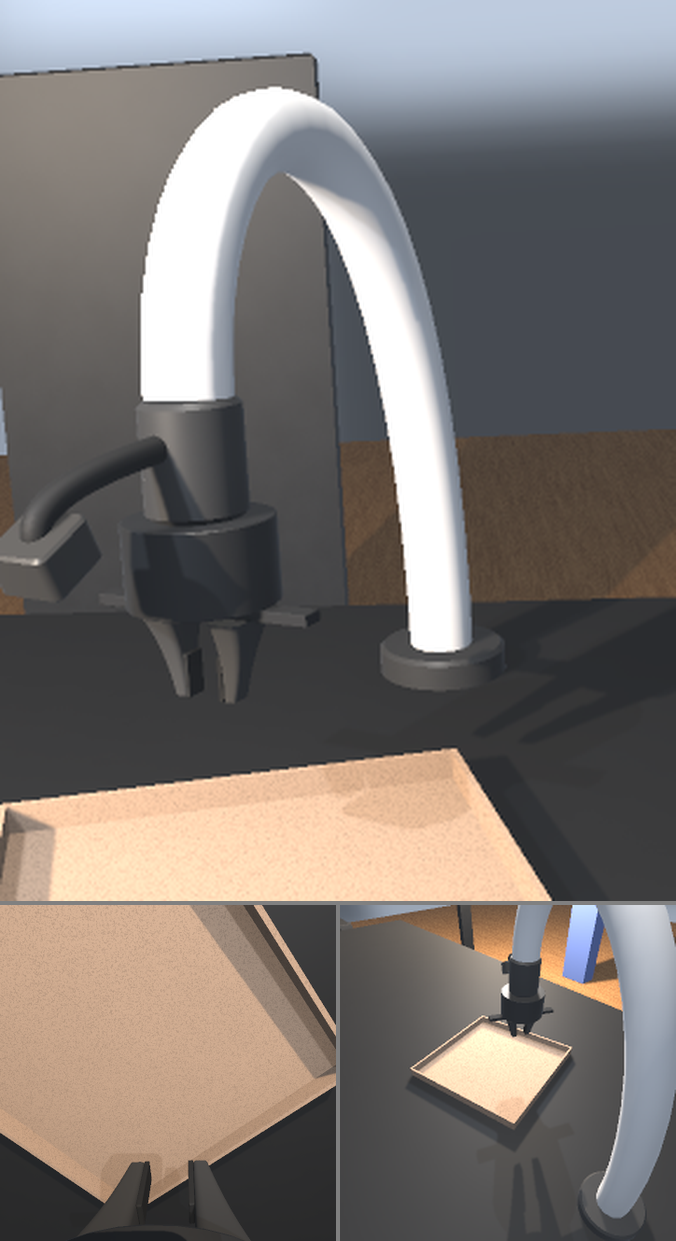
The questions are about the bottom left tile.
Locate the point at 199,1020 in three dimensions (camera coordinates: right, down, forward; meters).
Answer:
(0.025, -0.040, 0.177)

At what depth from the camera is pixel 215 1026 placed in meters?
0.178

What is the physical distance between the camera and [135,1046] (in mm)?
190

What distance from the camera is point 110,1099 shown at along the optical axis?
213 millimetres

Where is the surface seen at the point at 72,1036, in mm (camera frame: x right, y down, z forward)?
(-74, -28, 192)

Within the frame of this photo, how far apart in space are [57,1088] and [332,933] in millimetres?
240

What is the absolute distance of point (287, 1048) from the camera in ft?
0.586

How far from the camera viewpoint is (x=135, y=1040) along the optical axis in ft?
0.618

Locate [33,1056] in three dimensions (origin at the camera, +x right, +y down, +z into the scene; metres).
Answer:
(-0.107, -0.013, 0.202)

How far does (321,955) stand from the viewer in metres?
0.153

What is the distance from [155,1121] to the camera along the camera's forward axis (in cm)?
21.9

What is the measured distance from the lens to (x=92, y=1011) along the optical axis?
0.182m

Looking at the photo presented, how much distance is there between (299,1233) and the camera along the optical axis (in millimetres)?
273
